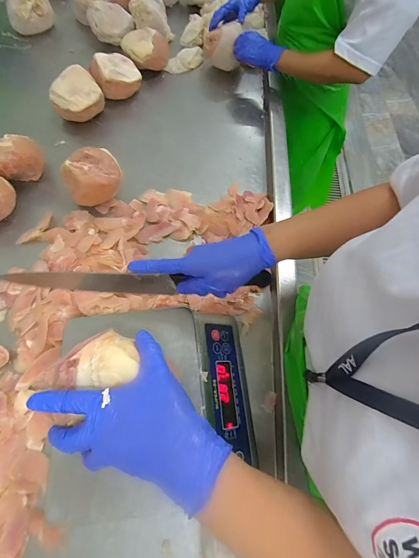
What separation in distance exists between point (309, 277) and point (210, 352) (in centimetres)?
26.6

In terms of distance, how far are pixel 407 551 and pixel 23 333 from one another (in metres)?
0.532

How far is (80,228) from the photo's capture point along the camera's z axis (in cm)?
58.8

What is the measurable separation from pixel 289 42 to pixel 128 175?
566 mm

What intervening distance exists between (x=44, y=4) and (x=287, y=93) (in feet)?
2.772

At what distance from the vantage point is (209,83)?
0.757m

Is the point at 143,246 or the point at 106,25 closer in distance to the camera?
the point at 143,246

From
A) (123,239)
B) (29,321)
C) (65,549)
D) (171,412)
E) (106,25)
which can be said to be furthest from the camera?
(106,25)

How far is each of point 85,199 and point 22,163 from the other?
0.168 m

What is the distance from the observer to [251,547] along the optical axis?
0.878 ft

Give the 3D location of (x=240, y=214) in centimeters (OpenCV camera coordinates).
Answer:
(6.1, -13.9, 58.3)

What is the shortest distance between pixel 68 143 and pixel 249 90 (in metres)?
0.514

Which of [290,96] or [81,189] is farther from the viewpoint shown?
[290,96]

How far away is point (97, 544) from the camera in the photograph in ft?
1.498

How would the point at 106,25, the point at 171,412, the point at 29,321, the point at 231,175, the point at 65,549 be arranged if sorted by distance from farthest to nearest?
the point at 106,25 → the point at 231,175 → the point at 29,321 → the point at 65,549 → the point at 171,412

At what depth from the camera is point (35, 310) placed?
1.684 feet

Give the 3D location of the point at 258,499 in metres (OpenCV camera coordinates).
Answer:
(0.037, 0.167, 0.270)

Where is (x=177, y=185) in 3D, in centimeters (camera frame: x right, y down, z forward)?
(-7.8, -22.8, 65.8)

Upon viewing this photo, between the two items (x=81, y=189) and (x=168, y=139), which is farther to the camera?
(x=168, y=139)

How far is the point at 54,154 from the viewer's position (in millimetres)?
674

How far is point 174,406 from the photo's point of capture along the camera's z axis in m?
0.292

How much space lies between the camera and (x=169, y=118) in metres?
0.725

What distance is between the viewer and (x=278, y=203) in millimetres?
594
